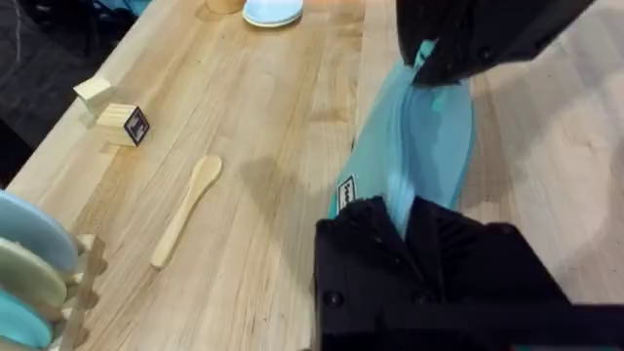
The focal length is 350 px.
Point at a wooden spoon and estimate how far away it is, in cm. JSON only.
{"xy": [207, 170], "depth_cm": 32.3}
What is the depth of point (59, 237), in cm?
22.2
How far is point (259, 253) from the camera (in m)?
0.275
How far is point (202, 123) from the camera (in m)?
0.365
